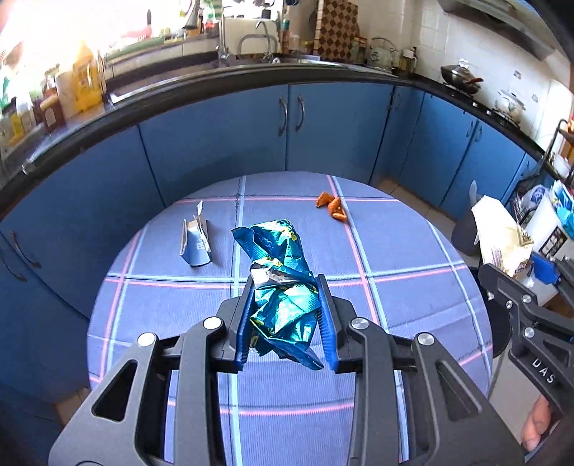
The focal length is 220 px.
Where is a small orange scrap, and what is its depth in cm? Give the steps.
Position in the image: (327, 199)
Endpoints: (319, 196), (346, 214)
Apparent size = √((346 − 319)² + (214 − 196)²) = 32 px
Actual size ≈ 5.1 cm
Distance = focal length × actual size ÷ apparent size = 220 × 5.1 ÷ 32 = 35.1 cm
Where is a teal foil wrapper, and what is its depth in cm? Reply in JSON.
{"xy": [283, 321], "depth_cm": 8.6}
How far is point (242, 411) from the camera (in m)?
0.16
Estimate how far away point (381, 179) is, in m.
1.42
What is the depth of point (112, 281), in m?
0.24
